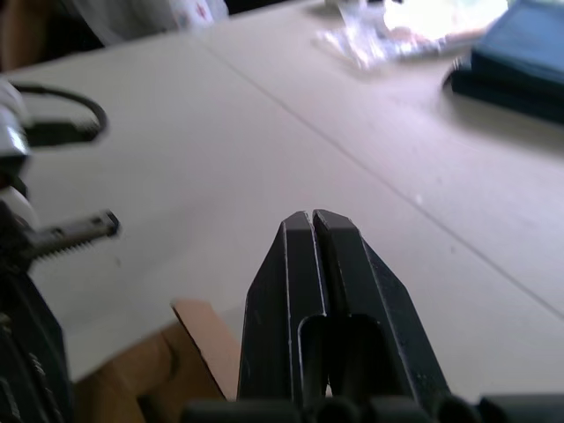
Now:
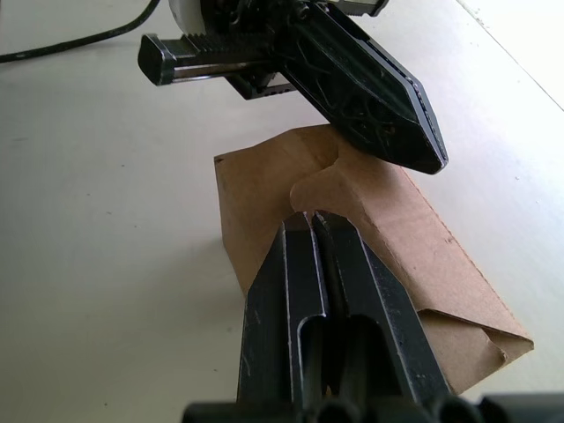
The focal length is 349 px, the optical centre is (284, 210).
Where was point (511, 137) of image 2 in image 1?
[368, 218]
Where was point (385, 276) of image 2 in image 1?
on the gripper
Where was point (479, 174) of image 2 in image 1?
hidden
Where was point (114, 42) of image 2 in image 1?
out of view
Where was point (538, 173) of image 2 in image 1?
[396, 248]
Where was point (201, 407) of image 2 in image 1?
on the gripper
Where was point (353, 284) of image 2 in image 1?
on the gripper
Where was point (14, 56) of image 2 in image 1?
out of view
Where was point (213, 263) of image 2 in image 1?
out of view
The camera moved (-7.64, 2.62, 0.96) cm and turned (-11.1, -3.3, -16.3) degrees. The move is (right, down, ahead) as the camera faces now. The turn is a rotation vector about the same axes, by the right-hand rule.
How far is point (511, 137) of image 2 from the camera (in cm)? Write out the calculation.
In image 1: (368, 218)
Lens distortion: small
With the camera's turn undone = (368, 218) rotated by (11.1, 3.3, 16.3) degrees = (394, 177)
Parallax in x = 394 − 511 = -117 px
Pixels from centre = 394 − 284 = 110 px
Depth = (focal length × move right − pixels from centre × move ahead) ÷ parallax = (349 × (-7.64) − 110 × 0.96) ÷ (-117) = (-2666.36 − 105.6) ÷ (-117) = -2771.96 ÷ (-117) = 23.7 cm
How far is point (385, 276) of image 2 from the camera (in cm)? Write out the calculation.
In image 1: it moves with the camera, so can't triangulate
Depth by eye ≈ 7.0 cm
